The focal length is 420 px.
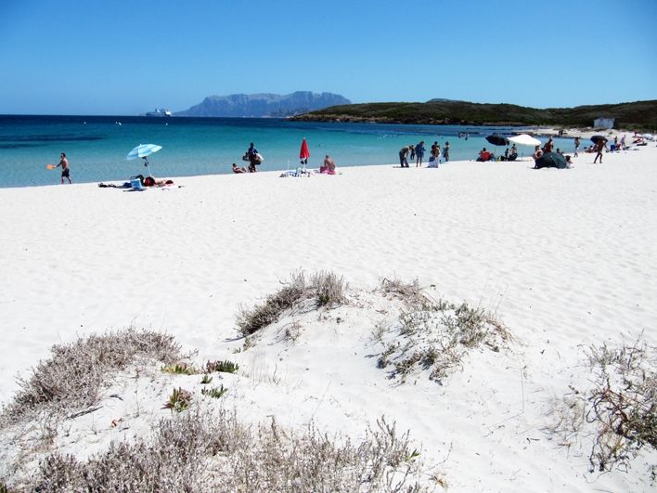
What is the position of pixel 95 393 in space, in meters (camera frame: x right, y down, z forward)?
(-1.73, 1.08, 3.11)

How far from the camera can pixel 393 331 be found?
447 cm

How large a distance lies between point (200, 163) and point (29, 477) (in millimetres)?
27260

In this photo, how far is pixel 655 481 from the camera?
8.65ft

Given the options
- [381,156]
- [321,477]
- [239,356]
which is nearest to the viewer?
[321,477]

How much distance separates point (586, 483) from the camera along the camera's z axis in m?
2.69

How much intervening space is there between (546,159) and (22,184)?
2750 cm

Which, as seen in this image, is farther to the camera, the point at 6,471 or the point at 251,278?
the point at 251,278

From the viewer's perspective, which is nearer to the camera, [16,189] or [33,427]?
[33,427]

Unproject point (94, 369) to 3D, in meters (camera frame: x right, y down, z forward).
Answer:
(-1.85, 0.97, 3.32)

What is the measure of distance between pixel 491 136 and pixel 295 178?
862 inches

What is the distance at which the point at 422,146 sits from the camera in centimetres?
2625

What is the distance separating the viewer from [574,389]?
3456mm

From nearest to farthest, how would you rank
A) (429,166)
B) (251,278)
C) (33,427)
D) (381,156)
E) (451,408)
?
1. (33,427)
2. (451,408)
3. (251,278)
4. (429,166)
5. (381,156)

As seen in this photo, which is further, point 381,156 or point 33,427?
point 381,156

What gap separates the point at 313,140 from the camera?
50276 millimetres

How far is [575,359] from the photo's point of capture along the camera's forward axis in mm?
4179

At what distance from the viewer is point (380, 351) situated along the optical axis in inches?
167

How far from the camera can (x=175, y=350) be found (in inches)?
165

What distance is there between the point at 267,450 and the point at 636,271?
25.5 feet

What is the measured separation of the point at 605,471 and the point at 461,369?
1236 millimetres

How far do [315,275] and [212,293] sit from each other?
1992mm

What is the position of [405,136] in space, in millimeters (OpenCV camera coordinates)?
(11340, -16174, 61539)
